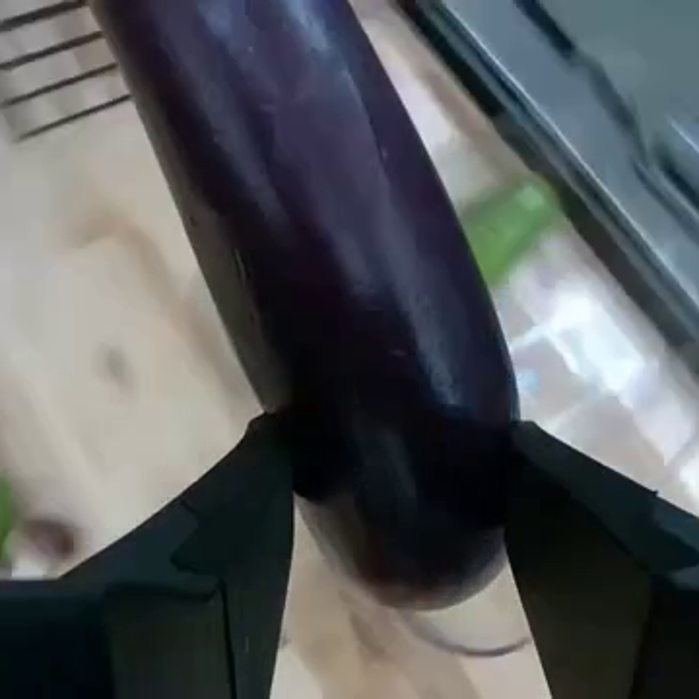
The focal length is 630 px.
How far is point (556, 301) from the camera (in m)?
0.368
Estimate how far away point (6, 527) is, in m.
0.255
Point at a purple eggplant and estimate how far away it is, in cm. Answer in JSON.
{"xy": [317, 210], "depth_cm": 8.9}
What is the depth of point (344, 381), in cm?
9.5
